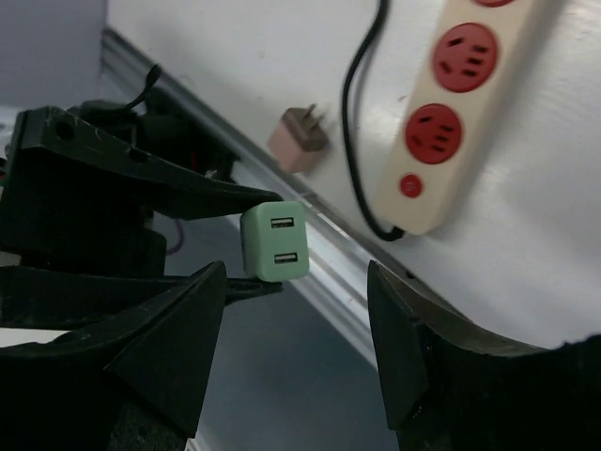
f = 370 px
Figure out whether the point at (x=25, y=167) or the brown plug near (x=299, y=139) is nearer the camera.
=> the point at (x=25, y=167)
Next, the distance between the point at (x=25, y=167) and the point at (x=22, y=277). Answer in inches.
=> 2 in
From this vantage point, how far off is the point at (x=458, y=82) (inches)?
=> 8 in
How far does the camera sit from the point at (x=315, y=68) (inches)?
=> 13 in
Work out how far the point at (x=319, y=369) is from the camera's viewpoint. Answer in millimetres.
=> 387 mm
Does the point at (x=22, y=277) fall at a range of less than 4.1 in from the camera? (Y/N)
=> N
